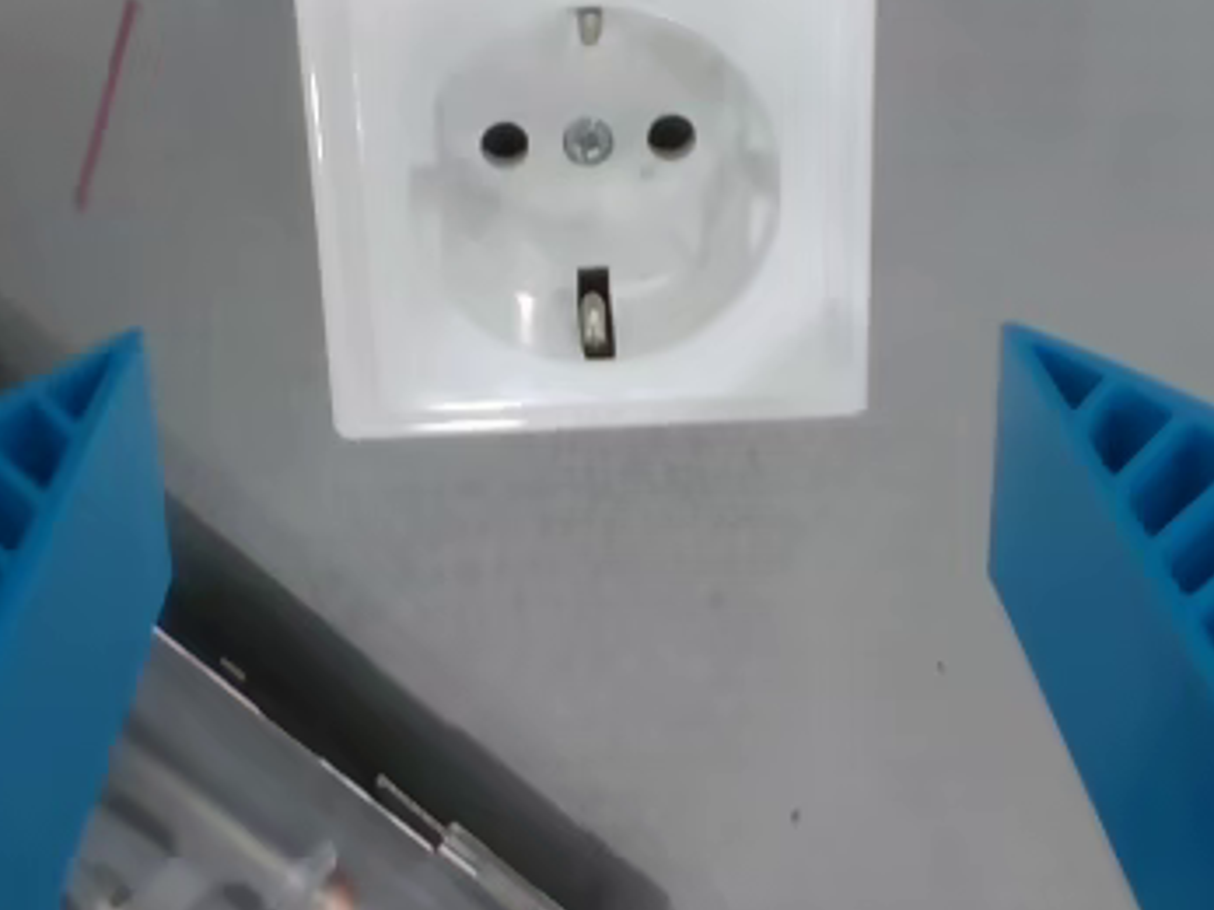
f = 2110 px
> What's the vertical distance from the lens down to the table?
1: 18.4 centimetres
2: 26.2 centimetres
2
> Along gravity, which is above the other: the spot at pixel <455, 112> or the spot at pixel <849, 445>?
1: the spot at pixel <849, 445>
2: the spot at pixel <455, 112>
2
